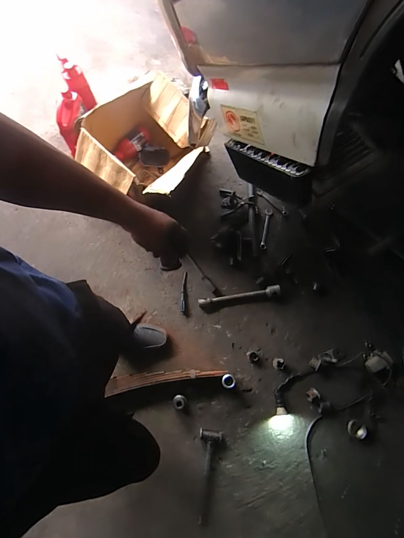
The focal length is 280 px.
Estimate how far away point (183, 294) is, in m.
1.393
